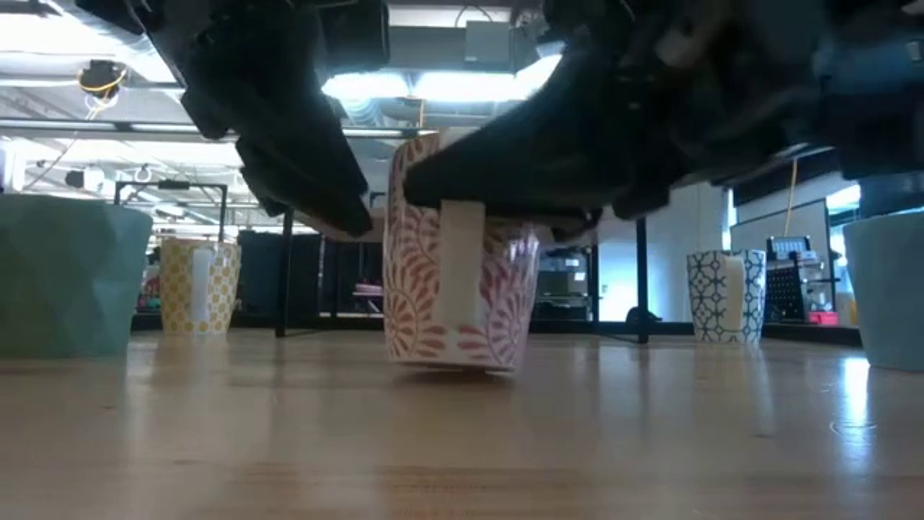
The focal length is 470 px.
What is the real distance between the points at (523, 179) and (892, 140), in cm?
16.5
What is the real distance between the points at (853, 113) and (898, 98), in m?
0.020
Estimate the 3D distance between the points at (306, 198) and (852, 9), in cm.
24.6
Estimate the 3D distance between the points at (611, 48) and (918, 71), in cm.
11.4
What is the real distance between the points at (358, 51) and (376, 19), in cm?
2.2
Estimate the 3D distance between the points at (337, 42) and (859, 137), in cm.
24.9
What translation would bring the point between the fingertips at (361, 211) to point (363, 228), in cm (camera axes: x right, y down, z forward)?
-0.2, 0.7, 1.2
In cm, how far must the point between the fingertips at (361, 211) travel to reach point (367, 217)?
1.5
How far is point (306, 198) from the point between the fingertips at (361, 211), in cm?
3.7
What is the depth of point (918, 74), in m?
0.179
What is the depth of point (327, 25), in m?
0.242
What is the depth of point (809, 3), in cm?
10.1
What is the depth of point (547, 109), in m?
0.171
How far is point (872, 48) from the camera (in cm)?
17.6
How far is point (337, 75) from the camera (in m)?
0.282
